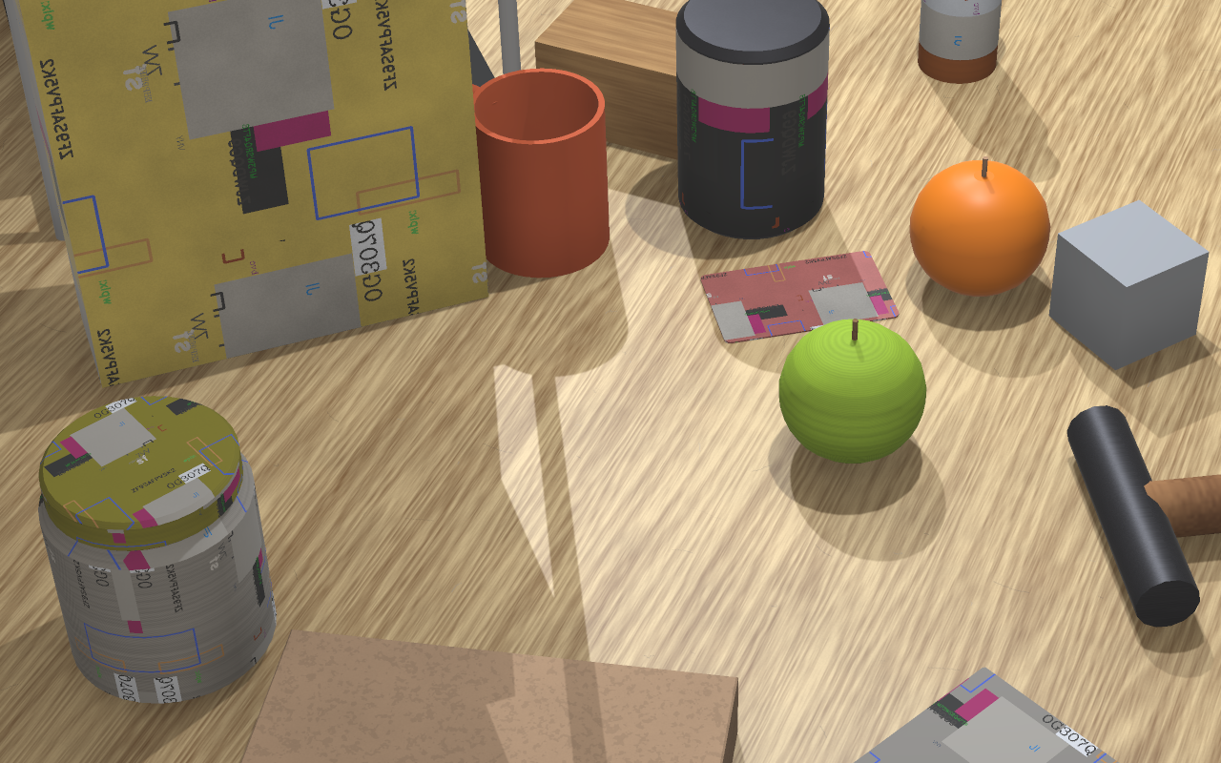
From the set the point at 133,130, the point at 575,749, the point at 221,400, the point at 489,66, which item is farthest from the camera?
the point at 489,66

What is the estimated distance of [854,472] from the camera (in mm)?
1075

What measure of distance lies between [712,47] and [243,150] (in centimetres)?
22.7

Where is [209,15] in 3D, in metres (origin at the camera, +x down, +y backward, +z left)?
(-0.156, -1.035, 0.171)

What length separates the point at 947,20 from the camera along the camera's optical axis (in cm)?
128.9

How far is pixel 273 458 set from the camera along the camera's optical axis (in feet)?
3.591

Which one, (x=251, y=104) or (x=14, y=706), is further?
(x=251, y=104)

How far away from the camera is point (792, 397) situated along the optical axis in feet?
3.463

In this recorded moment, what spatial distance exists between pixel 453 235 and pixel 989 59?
33.9cm

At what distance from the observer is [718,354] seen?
1142 mm

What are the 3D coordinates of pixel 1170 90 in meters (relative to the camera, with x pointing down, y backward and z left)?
(-0.156, -1.302, -0.301)

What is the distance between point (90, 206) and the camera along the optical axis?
3.519 ft

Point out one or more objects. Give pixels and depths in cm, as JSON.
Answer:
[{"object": "mug", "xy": [542, 179], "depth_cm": 115.4}, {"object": "can", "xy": [752, 113], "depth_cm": 115.7}]

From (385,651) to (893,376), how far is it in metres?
0.253

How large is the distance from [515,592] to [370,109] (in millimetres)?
232

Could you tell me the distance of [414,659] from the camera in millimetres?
952

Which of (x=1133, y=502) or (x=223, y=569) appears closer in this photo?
(x=223, y=569)

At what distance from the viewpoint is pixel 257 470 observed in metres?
1.088
